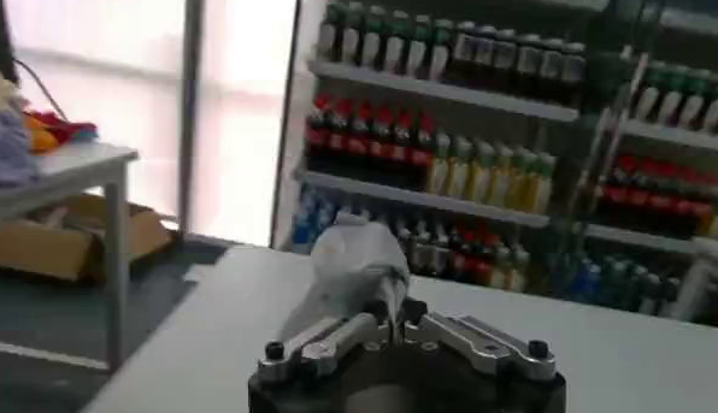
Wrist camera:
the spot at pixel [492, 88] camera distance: 1.30 metres.
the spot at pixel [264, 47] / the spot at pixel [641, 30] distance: 1.46 metres.
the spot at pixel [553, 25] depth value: 1.44 metres.
